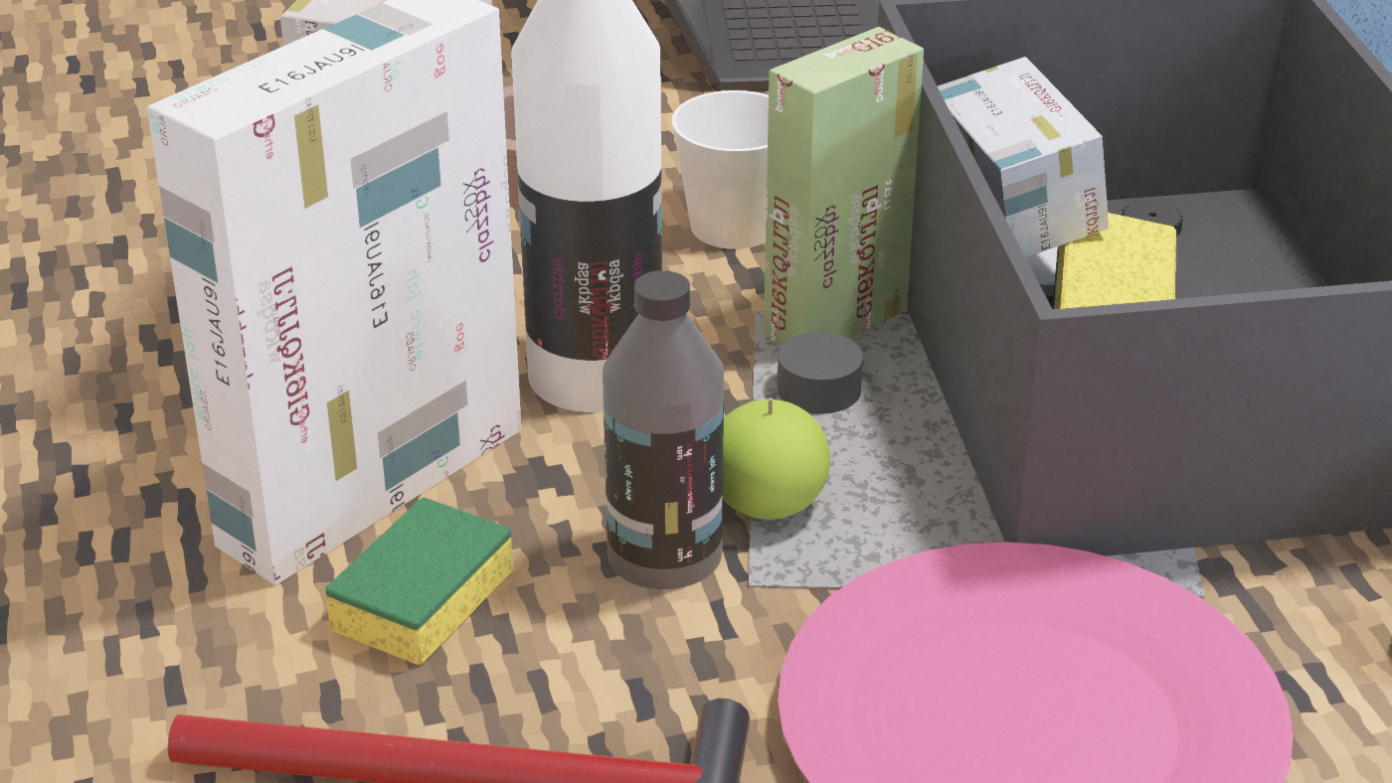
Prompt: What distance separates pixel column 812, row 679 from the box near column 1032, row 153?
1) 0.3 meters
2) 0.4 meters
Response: 2)

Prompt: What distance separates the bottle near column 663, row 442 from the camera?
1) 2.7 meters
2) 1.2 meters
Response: 2)

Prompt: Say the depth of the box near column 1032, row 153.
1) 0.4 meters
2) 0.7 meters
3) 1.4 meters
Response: 3)

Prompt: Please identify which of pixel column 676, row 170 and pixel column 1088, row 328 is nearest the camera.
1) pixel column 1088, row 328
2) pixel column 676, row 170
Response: 1)

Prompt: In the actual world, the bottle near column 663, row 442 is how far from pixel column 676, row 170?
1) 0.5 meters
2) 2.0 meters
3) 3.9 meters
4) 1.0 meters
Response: 1)

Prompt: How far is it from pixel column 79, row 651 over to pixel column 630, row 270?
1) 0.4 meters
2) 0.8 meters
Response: 1)

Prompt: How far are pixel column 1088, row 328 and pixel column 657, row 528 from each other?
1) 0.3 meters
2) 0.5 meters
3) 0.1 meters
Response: 1)

